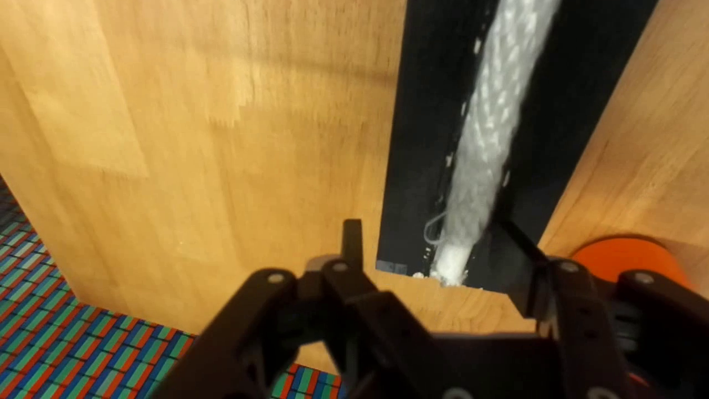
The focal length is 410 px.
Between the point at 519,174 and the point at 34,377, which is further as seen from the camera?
the point at 34,377

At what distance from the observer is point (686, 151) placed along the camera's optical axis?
19.1 centimetres

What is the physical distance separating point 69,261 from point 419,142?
0.402 m

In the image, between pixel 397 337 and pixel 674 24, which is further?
pixel 674 24

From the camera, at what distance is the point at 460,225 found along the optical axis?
162 millimetres

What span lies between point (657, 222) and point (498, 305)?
0.118 meters

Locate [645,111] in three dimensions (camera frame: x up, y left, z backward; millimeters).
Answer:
(41, -131, -184)

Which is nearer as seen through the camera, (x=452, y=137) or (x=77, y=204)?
(x=452, y=137)

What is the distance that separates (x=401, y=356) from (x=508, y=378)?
23 mm

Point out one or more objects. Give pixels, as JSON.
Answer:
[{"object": "rope", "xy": [492, 122]}]

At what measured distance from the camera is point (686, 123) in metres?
0.183

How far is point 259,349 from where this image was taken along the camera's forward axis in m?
0.093

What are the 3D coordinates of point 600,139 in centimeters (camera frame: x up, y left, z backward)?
(3.0, -11.8, -19.8)

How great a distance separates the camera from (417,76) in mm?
137

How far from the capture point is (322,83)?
214 mm

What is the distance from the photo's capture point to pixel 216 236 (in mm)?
322

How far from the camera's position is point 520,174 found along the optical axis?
14.9 centimetres

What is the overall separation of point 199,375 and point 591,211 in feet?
0.712
